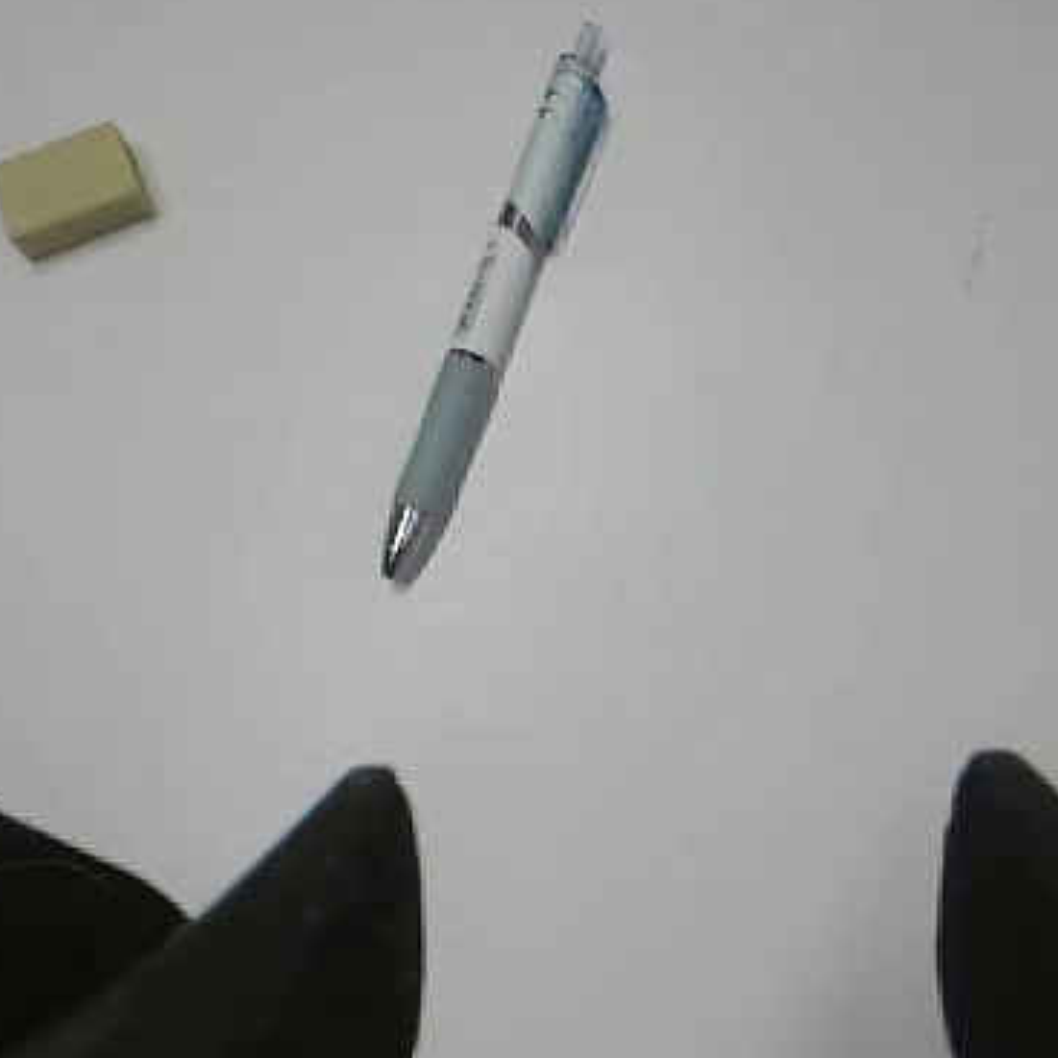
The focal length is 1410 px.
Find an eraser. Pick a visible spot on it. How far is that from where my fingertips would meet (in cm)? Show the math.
Where the fingertips would meet: at (687, 869), depth ~ 12.1 cm
Eraser: at (70, 191), depth ~ 32.9 cm
Forward = object depth - fingertip depth = 32.9 - 12.1 = 20.8 cm
Right of the fingertips ~ -14.4 cm
Down from the fingertips ~ -11.3 cm
Straight-line distance = sqrt(forward**2 + right**2 + down**2) = sqrt(20.8**2 + (-14.4)**2 + (-11.3)**2) = 27.7 cm
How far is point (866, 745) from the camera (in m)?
0.305
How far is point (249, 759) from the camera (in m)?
0.305
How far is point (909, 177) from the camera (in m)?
0.342
